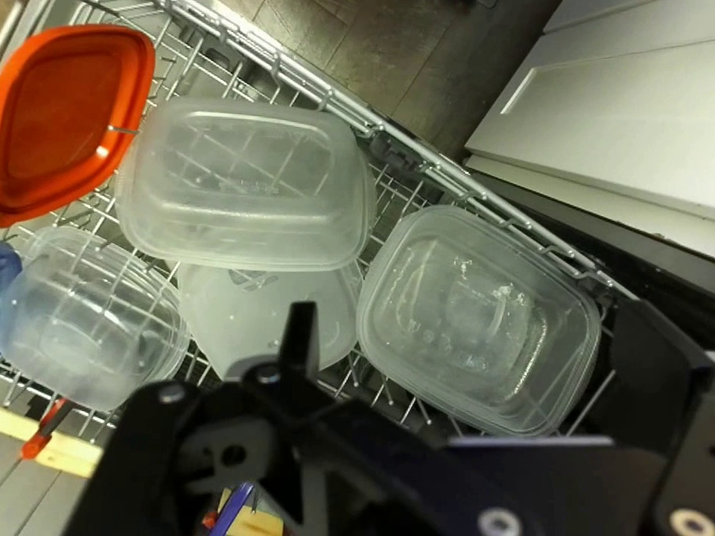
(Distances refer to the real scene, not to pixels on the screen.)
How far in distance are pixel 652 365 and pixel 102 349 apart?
47.1 centimetres

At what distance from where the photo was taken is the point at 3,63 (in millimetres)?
368

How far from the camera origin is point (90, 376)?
0.507 metres

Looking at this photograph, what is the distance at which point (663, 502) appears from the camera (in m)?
0.071

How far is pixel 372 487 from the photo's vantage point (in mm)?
80

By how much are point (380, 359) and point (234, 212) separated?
0.165 meters

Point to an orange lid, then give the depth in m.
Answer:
(66, 119), 0.447 m

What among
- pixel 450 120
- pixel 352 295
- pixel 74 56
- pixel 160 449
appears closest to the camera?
pixel 160 449

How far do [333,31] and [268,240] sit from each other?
0.759 metres

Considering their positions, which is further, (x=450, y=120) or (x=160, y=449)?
(x=450, y=120)

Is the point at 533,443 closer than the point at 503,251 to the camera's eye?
Yes

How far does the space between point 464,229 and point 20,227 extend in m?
0.391

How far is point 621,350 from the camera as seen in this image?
0.506 feet

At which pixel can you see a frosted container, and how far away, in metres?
[251, 185], 0.441 metres

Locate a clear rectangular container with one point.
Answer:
(475, 321)

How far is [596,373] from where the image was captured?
50.1 centimetres

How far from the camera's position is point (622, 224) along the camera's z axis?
494mm

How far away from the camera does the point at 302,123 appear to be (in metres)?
0.471

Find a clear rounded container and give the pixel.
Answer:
(91, 316)

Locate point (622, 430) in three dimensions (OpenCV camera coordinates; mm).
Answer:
(215, 132, 440)

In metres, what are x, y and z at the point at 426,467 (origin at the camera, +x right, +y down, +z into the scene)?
(0.010, 0.030, 0.081)
